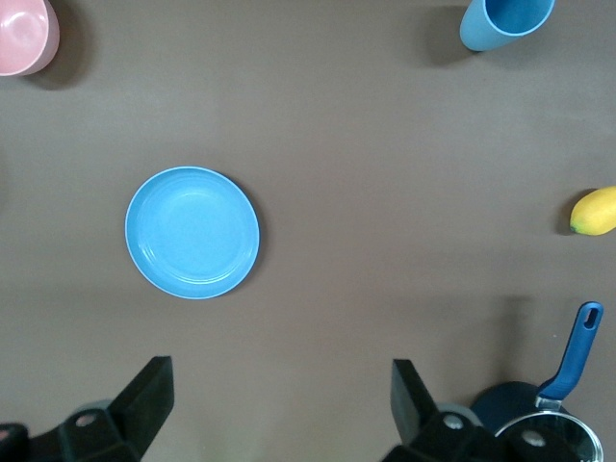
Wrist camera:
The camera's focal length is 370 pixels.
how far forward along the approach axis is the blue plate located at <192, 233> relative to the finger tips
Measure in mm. The blue plate located at <192, 233>: 403 mm.
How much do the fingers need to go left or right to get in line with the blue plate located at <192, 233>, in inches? Roughly 6.5 in left for the blue plate located at <192, 233>.
